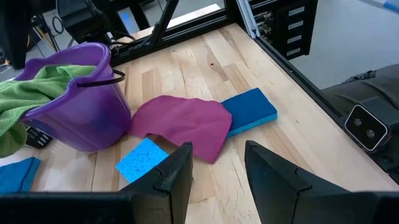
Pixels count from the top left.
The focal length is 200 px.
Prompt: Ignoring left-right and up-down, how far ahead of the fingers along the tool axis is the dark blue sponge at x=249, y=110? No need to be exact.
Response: 20 cm along the approach axis.

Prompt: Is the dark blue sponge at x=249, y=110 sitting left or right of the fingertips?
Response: The dark blue sponge at x=249, y=110? right.

